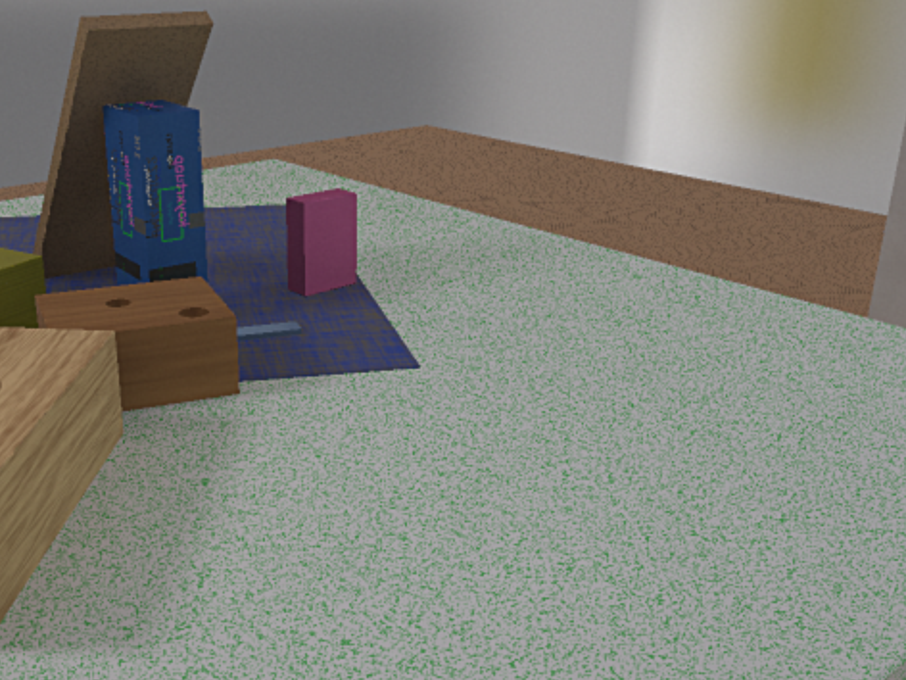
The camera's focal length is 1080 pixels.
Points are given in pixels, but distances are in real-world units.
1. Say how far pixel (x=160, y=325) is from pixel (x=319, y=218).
Approximately 0.208 meters.
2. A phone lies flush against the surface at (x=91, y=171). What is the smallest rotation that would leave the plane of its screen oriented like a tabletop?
Approximately 53 deg.
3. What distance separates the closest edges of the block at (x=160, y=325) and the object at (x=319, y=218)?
Approximately 0.114 meters.
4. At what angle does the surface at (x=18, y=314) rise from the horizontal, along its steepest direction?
Approximately 90 deg.
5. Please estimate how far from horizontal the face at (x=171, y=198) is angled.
Approximately 90 deg.
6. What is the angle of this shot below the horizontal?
Approximately 21 deg.
